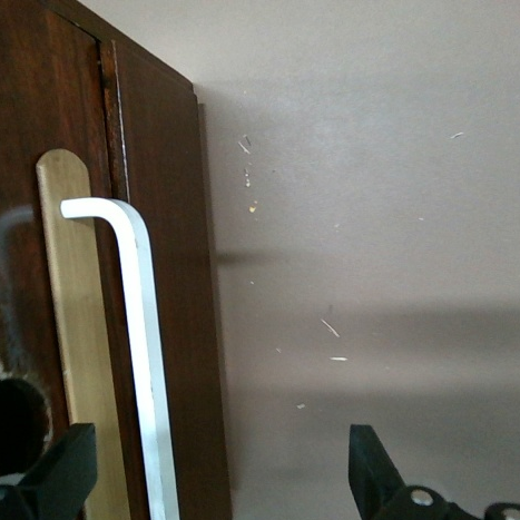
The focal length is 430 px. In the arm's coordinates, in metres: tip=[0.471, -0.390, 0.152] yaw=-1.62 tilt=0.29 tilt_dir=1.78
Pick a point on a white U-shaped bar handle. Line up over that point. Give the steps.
White U-shaped bar handle: pixel (121, 216)
Going straight down, the gripper lands at: (297, 323)
Gap right in the picture ≈ -0.040 m
Gap up in the picture ≈ 0.083 m
Picture right, in the arm's axes = (cos(yaw), sin(yaw)) = (cos(-1.62), sin(-1.62)) = (-0.049, -0.999)
Picture up, in the arm's axes = (-sin(yaw), cos(yaw)) = (0.999, -0.049)
Move = gap right × picture right + gap up × picture up = -0.040 × (-0.049, -0.999) + 0.083 × (0.999, -0.049) = (0.085, 0.036) m
Goal = tip + move = (0.471, -0.390) + (0.085, 0.036) = (0.556, -0.354) m
Distance to move = √(0.085² + 0.036²) = 0.092 m
Lined up to begin with (within 0.02 m)? 0.092 ≥ 0.02, so no
